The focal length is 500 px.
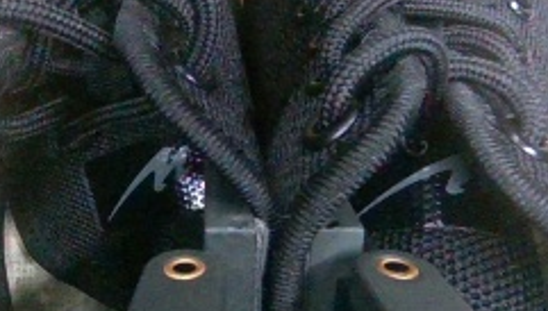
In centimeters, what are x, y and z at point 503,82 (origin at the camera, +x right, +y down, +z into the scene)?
(4.1, -1.3, 9.4)

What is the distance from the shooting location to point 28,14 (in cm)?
8.3

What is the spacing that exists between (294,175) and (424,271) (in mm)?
27

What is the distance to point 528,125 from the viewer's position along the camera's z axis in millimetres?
92

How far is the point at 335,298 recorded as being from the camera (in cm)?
8.4

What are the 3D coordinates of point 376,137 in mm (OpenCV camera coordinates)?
(16, -3, 83)

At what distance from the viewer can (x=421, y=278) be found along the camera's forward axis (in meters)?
0.074

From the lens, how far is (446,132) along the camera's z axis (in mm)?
94

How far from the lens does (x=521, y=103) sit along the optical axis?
0.305 feet

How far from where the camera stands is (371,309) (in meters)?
0.068

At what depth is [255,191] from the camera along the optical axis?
0.082 m

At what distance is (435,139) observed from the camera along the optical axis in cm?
9.5

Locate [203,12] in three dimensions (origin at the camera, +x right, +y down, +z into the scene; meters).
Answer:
(-0.014, -0.027, 0.093)

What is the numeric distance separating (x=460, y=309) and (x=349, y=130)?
0.035 metres

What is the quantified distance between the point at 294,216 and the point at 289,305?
0.57 inches
